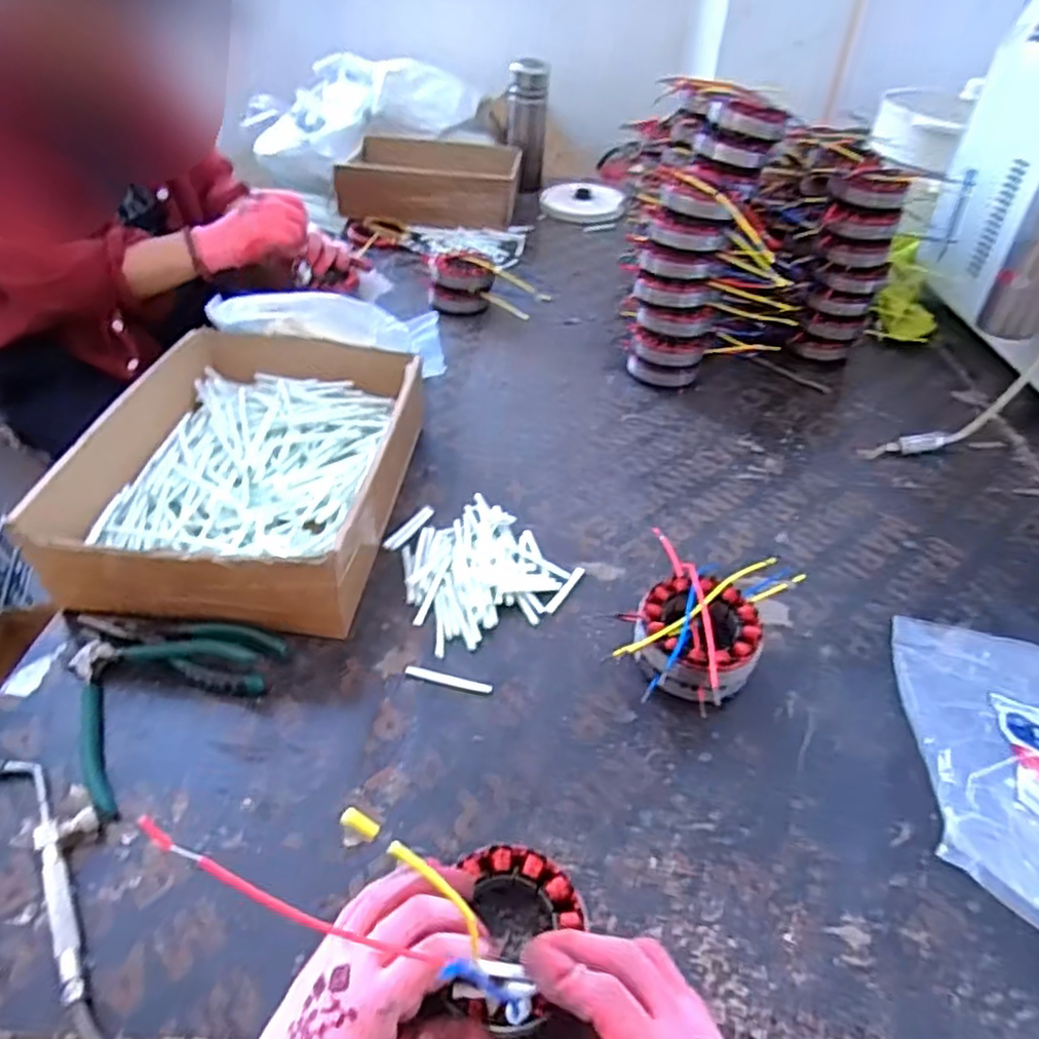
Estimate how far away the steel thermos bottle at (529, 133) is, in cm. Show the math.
Endpoints: (530, 57), (522, 193)
Real size ≈ 26.5 cm
Apparent size = √((530 - 522)² + (193 - 57)²) = 136 px
Focal length ≈ 690 px
Depth = focal length · real size / apparent size = 690 · 26.5 / 136 = 134.4 cm
